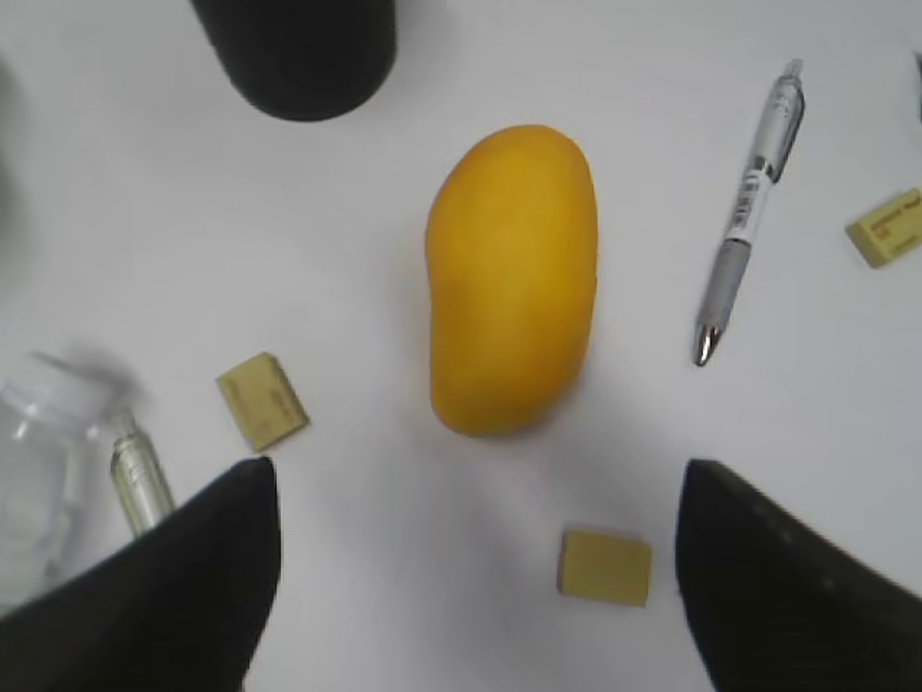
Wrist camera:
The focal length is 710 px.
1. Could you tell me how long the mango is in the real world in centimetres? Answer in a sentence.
The longest measurement of the mango is around 11.2 centimeters.
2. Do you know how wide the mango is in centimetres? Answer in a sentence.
The estimated width of the mango is 6.0 centimeters.
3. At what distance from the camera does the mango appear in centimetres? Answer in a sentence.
The mango is at a depth of 23.6 centimeters.
